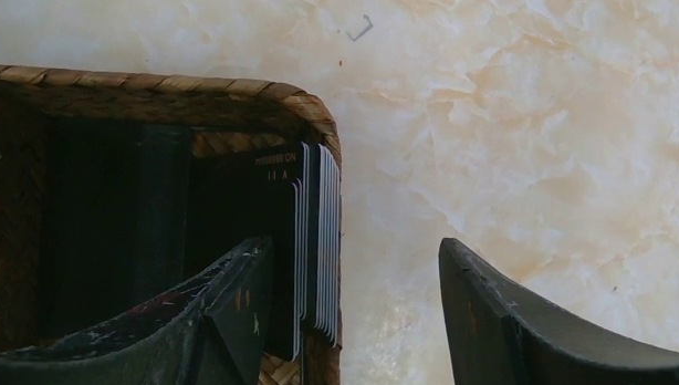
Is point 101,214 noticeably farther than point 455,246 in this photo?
Yes

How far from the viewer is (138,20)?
0.213 metres

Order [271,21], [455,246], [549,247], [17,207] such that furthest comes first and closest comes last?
[549,247] > [271,21] > [17,207] > [455,246]

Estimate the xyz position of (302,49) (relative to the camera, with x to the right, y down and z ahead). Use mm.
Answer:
(-17, -68, 228)

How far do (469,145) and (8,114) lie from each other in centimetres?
19.5

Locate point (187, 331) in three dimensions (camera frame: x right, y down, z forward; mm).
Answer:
(-25, 23, 80)

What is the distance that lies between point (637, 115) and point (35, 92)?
290 mm

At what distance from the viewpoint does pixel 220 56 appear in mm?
219

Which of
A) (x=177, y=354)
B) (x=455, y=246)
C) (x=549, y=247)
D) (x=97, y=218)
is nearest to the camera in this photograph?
(x=177, y=354)

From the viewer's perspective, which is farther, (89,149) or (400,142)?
(400,142)

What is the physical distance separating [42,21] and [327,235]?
16.3 centimetres

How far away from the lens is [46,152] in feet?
0.643

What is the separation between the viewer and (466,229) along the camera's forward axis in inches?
9.49

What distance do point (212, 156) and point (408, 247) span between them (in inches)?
3.99

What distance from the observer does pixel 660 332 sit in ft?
0.863

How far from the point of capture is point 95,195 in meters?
0.200

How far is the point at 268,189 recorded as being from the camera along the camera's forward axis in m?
0.155

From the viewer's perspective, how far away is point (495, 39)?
24.9cm

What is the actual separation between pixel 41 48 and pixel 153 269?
104 mm

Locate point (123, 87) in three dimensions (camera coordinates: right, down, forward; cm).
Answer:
(-6.2, -3.0, 14.0)

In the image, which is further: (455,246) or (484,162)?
(484,162)

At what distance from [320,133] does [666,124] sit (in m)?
0.235

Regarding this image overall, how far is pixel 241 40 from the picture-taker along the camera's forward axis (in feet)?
0.728
